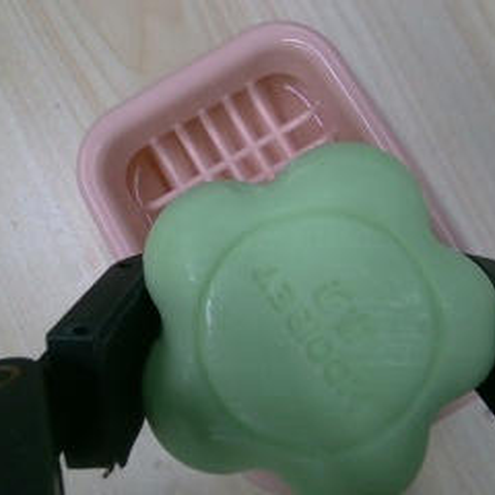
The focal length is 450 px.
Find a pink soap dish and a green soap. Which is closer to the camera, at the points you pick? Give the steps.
Pink soap dish: at (267, 100), depth: about 13.8 cm
Green soap: at (331, 314), depth: about 6.9 cm
Depths: 6.9 < 13.8
Closer to the camera: green soap
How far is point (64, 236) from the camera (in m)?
0.160
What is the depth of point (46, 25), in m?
0.167
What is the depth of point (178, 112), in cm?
13.1
